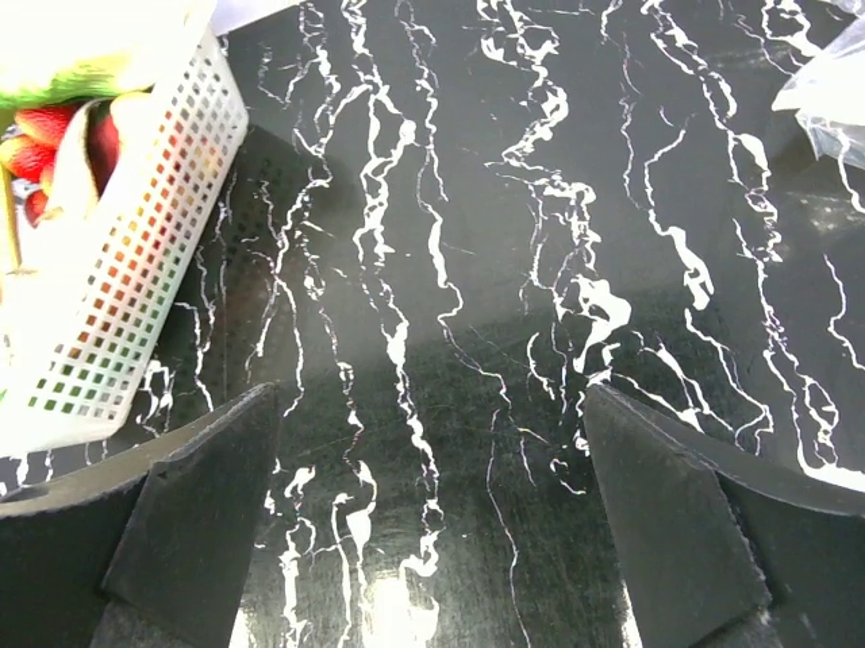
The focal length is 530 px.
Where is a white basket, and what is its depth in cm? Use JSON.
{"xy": [73, 385], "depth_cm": 30.7}
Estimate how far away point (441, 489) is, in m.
0.296
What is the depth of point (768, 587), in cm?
6.8
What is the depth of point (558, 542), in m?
0.271
